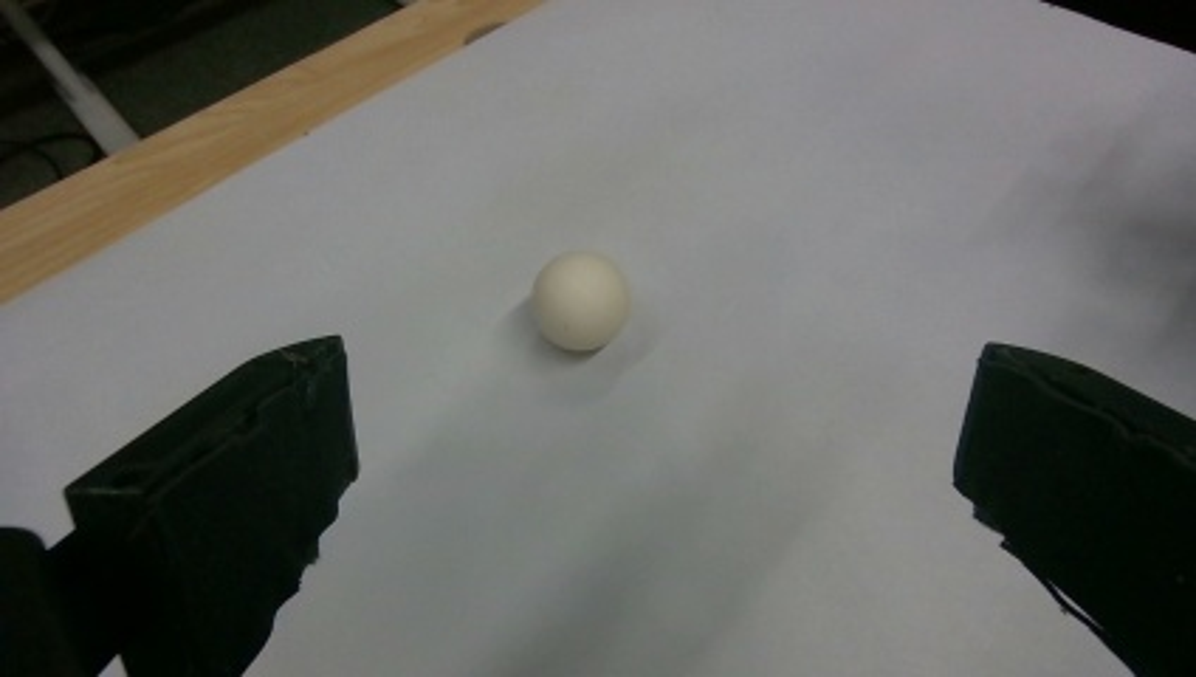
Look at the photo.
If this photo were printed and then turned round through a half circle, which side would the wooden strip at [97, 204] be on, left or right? right
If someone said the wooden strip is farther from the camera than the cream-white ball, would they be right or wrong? right
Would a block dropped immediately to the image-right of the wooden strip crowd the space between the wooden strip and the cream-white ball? yes
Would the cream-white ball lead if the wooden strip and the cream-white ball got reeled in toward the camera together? yes
